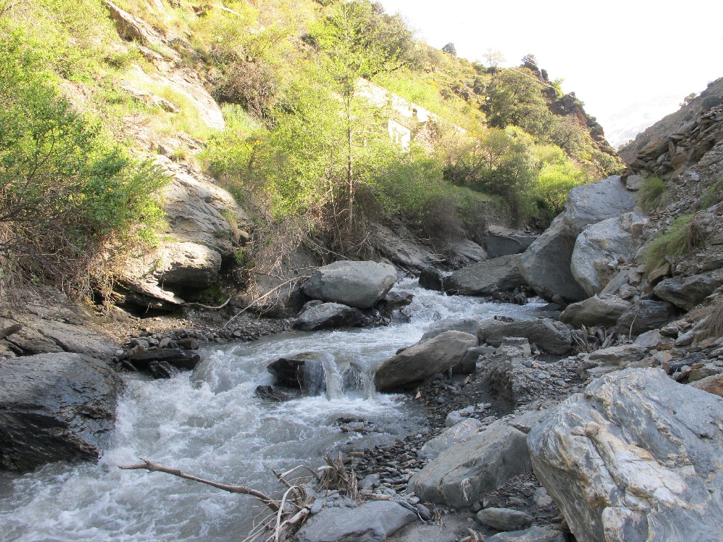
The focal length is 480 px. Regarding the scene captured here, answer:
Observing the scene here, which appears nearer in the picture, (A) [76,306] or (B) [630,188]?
(A) [76,306]

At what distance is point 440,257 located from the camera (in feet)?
54.1

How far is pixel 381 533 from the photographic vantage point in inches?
123

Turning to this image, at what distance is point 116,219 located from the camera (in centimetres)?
757

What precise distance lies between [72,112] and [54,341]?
3591 millimetres

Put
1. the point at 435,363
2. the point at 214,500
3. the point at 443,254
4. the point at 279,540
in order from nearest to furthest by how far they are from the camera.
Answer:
the point at 279,540, the point at 214,500, the point at 435,363, the point at 443,254

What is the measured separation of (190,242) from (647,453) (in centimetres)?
871

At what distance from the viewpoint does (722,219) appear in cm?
659

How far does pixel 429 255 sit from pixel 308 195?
5729mm

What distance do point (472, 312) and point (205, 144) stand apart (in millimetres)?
8336

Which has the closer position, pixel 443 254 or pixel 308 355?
pixel 308 355

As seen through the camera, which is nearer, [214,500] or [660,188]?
[214,500]

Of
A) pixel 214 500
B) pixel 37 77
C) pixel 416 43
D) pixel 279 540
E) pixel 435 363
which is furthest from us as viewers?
pixel 416 43

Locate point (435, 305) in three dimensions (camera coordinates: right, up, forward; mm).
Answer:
(1778, -818, 11406)

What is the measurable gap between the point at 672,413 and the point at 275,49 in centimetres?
1904

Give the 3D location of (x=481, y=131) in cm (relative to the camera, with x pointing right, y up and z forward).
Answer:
(741, 859, 2942)

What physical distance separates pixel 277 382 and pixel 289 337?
2.20 meters

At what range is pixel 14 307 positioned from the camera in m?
6.66

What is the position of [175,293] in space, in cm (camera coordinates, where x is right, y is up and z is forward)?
(-360, -43, 925)

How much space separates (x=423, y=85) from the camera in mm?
29828

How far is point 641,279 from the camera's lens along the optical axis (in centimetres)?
760

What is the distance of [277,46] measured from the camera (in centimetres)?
1850

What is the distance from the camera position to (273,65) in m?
18.2
